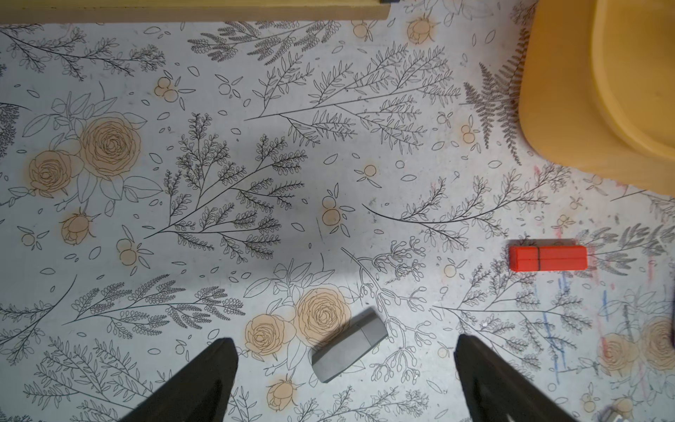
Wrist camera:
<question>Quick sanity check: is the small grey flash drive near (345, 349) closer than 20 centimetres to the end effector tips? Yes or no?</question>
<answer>yes</answer>
